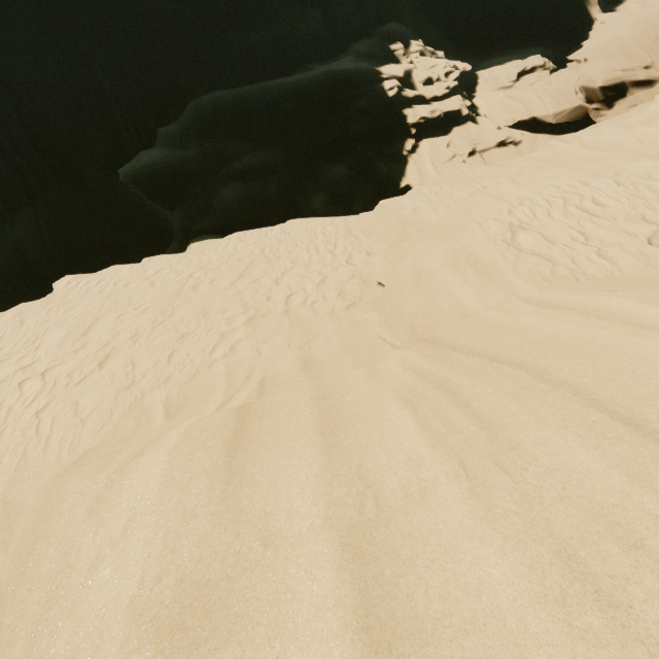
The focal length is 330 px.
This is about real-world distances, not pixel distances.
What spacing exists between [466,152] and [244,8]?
14.4 metres

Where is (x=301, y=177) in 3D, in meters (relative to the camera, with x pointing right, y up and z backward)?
(-1.48, 7.94, -17.22)

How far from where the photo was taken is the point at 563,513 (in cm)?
151

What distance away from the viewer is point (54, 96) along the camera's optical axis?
16.5 m

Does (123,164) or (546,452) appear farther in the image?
(123,164)

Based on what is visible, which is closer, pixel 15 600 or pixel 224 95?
pixel 15 600

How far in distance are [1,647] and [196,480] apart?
134 cm

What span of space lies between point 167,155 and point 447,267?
53.6ft

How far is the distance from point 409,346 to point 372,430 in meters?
2.31

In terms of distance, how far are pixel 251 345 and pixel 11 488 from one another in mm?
4149

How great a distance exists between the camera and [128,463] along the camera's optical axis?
258cm

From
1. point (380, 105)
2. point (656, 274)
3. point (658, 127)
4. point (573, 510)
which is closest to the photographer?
point (573, 510)

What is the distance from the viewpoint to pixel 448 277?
464 cm

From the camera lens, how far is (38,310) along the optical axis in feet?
28.8

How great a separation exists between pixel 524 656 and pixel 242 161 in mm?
18567

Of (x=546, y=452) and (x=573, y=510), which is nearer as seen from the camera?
(x=573, y=510)

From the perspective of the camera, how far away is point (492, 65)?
19.9m

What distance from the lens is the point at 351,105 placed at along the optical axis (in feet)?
55.3

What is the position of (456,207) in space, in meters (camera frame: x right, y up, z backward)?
(2.52, 2.41, -6.52)

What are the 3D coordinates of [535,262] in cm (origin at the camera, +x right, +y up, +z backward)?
(271, 88, -432)

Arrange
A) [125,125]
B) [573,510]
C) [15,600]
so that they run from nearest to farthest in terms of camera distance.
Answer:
[573,510]
[15,600]
[125,125]

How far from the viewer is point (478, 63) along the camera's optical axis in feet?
68.0

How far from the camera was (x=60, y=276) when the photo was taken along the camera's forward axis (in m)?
18.3
